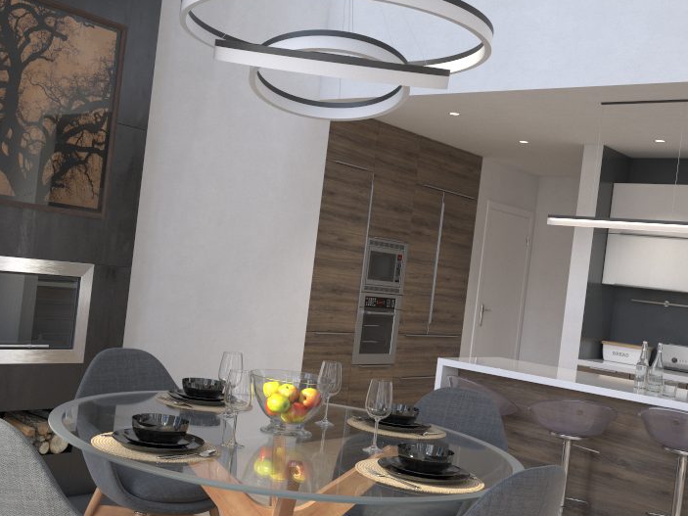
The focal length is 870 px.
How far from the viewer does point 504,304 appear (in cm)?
865

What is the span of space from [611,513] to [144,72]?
3.50 meters

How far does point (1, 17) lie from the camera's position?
152 inches

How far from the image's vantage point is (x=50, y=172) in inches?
162

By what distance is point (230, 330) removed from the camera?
18.5 feet

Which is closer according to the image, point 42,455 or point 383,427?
point 383,427

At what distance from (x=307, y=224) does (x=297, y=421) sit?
139 inches

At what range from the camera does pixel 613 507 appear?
193 inches

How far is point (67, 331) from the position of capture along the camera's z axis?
4.29 metres

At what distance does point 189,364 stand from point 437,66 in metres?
2.93

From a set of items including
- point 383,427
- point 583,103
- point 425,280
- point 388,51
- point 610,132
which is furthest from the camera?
point 425,280

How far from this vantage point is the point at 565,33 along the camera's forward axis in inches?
200

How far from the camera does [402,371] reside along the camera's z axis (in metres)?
7.32

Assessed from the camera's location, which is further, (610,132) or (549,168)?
(549,168)

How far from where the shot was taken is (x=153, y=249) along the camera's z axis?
5.08 meters

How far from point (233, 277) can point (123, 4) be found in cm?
193

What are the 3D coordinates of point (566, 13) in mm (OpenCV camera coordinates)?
(1268, -1401, 5095)

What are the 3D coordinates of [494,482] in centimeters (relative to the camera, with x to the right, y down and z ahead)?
(42, 63, 247)

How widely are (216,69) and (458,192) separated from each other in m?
3.07

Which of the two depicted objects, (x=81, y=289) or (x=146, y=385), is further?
(x=81, y=289)

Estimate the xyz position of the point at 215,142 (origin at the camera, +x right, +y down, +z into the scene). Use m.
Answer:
(-0.80, -0.72, 5.41)

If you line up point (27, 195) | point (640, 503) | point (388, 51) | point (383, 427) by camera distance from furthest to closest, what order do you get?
point (640, 503) → point (27, 195) → point (383, 427) → point (388, 51)

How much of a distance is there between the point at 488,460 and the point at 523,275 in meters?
6.31
